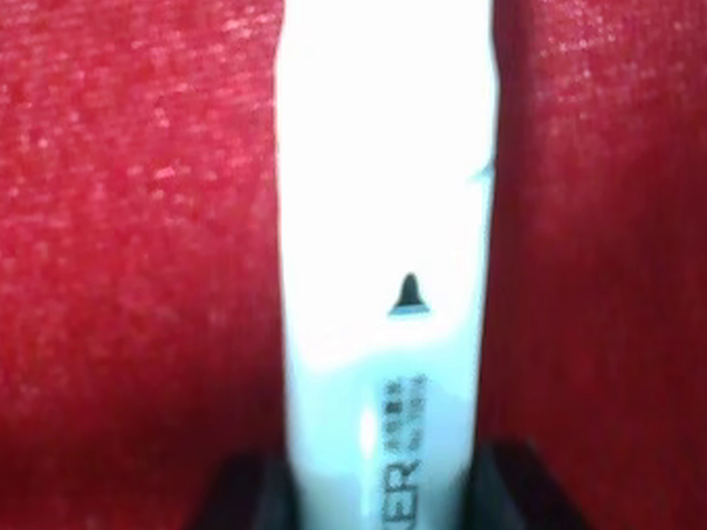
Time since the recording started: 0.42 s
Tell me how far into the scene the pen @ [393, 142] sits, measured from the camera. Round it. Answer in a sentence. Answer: Looking through the camera, the pen @ [393, 142] is about 4 inches away.
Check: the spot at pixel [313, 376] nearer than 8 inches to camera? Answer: yes
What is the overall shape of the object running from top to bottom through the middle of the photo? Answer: It is long and narrow, like a straight bar.
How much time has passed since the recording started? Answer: 0.42 seconds
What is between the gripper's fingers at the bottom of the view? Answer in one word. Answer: Marker
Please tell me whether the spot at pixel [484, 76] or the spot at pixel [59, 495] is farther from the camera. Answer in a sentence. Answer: Ranking the spot at pixel [484, 76] and the spot at pixel [59, 495] by depth, the farther comes out as the spot at pixel [59, 495].
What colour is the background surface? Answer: The background surface is red.
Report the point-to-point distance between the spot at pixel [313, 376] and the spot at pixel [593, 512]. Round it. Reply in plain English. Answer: Straight-line distance, the spot at pixel [313, 376] to the spot at pixel [593, 512]: 1 inch.
